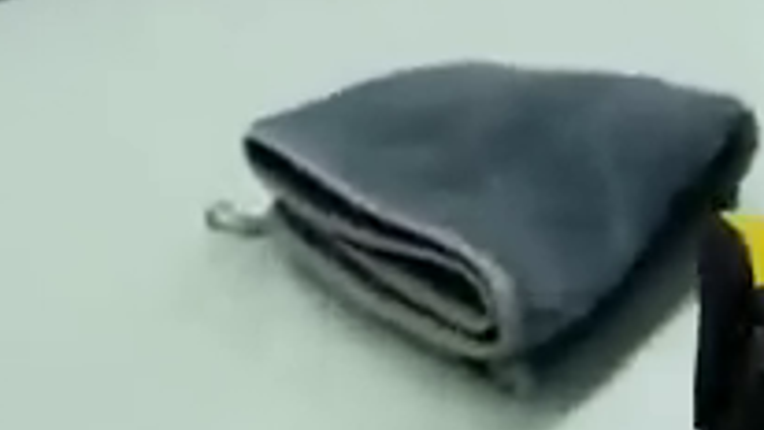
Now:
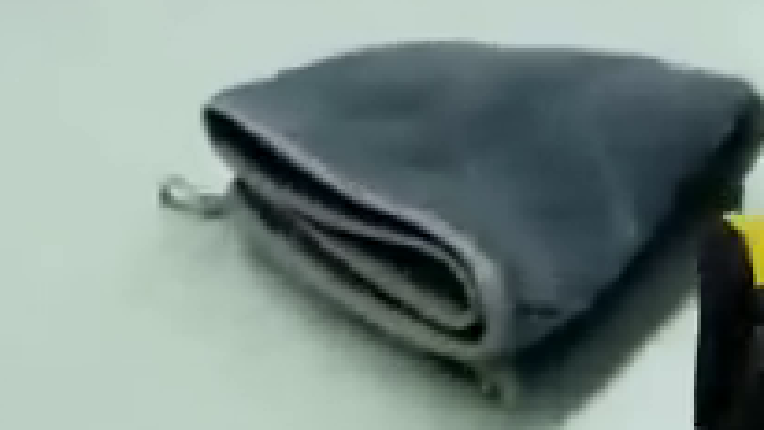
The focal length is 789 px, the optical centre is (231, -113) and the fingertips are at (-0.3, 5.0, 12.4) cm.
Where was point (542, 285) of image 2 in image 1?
[550, 292]
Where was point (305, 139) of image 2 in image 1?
[338, 165]
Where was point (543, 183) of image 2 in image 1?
[559, 193]
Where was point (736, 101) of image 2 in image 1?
[727, 118]
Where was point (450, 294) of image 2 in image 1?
[469, 302]
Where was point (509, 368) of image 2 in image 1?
[522, 364]
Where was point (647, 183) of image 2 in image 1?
[647, 194]
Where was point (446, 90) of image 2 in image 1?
[469, 113]
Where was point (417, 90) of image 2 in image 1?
[441, 115]
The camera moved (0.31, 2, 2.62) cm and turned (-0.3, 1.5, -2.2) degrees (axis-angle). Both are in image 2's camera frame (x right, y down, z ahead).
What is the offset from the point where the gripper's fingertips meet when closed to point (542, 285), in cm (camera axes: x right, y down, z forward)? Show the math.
Same point in image 1: (550, 292)
Lens distortion: too large to triangulate
Depth ≈ 19.4 cm
Right of the camera ≈ 9.0 cm
Down from the camera ≈ 11.5 cm
Offset = (right, down, depth) − fingertips = (9.0, 11.5, 19.4) − (-0.3, 5.0, 12.4) = (9.3, 6.5, 7.0) cm
Between the fingers? no
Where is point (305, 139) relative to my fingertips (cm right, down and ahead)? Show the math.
Same point in image 1: (338, 165)
Lens distortion: too large to triangulate
Depth ≈ 29.7 cm
Right of the camera ≈ 2.9 cm
Down from the camera ≈ 9.9 cm
Offset = (right, down, depth) − fingertips = (2.9, 9.9, 29.7) − (-0.3, 5.0, 12.4) = (3.2, 4.9, 17.3) cm
Between the fingers? no
